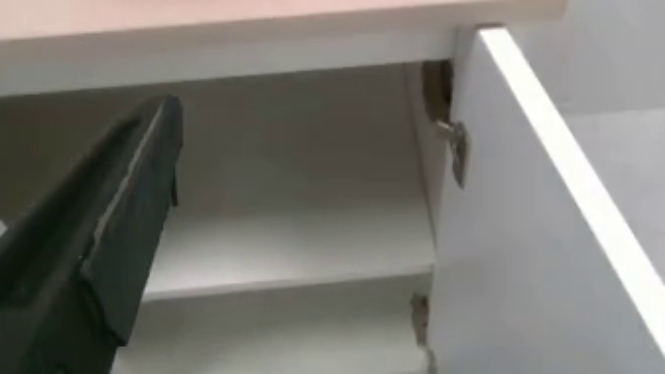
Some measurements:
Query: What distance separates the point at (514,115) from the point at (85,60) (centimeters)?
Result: approximately 23.4 cm
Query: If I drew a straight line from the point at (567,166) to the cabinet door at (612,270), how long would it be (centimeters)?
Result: approximately 5.6 cm
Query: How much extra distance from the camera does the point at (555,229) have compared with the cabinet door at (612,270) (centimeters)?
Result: approximately 4.8 cm
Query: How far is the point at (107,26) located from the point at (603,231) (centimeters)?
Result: approximately 26.9 cm
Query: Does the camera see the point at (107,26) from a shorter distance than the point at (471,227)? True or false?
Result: true
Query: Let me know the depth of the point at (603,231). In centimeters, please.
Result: approximately 28.3 cm
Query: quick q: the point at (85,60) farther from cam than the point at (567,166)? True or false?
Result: true
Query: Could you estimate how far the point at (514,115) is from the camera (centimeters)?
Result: approximately 34.2 cm
